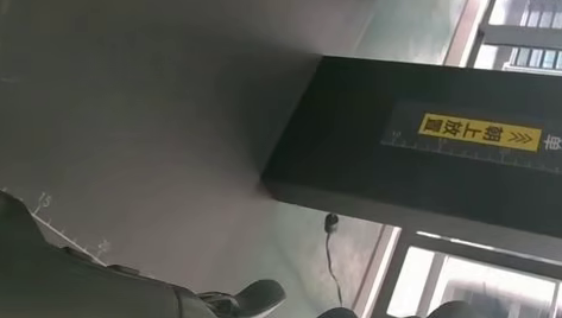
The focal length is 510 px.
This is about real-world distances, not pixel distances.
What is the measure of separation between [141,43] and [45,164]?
8.7 cm

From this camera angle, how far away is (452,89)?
0.404m

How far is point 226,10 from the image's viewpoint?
36.1 cm

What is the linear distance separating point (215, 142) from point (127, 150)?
0.079 metres

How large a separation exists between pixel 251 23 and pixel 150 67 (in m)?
0.106

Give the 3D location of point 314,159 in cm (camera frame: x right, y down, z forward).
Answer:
(2.8, 0.1, 41.2)

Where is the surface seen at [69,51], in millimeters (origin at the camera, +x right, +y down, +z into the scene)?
(-101, -51, 264)

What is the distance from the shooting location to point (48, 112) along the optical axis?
0.846 feet

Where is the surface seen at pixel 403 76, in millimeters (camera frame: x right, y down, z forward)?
(104, -70, 429)

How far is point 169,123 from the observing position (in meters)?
0.328

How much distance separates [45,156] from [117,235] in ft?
0.215

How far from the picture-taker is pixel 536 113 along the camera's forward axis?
369mm

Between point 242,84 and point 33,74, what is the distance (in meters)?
0.163

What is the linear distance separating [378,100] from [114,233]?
0.232 meters

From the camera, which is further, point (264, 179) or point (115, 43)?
point (264, 179)

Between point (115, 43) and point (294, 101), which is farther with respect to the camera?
point (294, 101)

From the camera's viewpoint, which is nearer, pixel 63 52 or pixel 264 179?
pixel 63 52

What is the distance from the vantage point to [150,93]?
0.311 m

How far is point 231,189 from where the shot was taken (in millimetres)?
391

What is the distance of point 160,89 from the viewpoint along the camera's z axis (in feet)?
1.045

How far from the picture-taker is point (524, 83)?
1.265 feet
